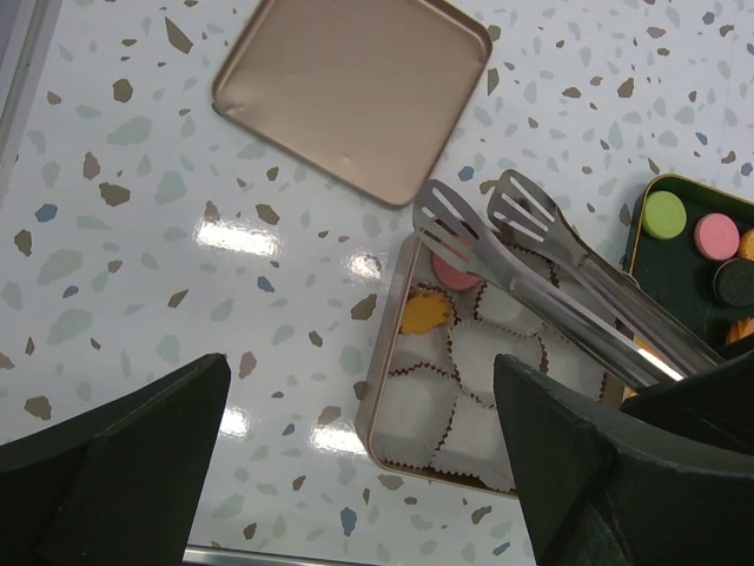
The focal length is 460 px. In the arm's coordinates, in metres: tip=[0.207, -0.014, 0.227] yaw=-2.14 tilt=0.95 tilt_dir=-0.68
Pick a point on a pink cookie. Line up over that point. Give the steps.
Pink cookie: at (715, 232)
Spot straight below the gripper: (326, 345)
Gap right in the picture ≈ 0.357 m
Gap up in the picture ≈ 0.104 m
Picture right, in the arm's axes = (cos(yaw), sin(yaw)) = (cos(-2.14), sin(-2.14)) = (-0.539, -0.842)
Picture up, in the arm's axes = (-sin(yaw), cos(yaw)) = (0.842, -0.539)
Move = gap right × picture right + gap up × picture up = 0.357 × (-0.539, -0.842) + 0.104 × (0.842, -0.539) = (-0.105, -0.357) m
Goal = tip + move = (0.207, -0.014) + (-0.105, -0.357) = (0.102, -0.371) m
Length of the move = √((-0.105)² + (-0.357)²) = 0.372 m
Lined up before the move (within 0.02 m)? 0.372 ≥ 0.02, so no
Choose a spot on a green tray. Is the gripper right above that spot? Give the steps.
Green tray: at (668, 268)
Spot straight below the gripper: (326, 345)
Gap right in the picture ≈ 0.312 m
Gap up in the picture ≈ 0.070 m
Picture right, in the arm's axes = (cos(yaw), sin(yaw)) = (cos(-2.14), sin(-2.14)) = (-0.539, -0.842)
Picture up, in the arm's axes = (-sin(yaw), cos(yaw)) = (0.842, -0.539)
Move = gap right × picture right + gap up × picture up = 0.312 × (-0.539, -0.842) + 0.070 × (0.842, -0.539) = (-0.109, -0.300) m
Goal = tip + move = (0.207, -0.014) + (-0.109, -0.300) = (0.098, -0.314) m
Length of the move = √((-0.109)² + (-0.300)²) = 0.319 m
Lined up (within 0.02 m)? 0.319 ≥ 0.02, so no
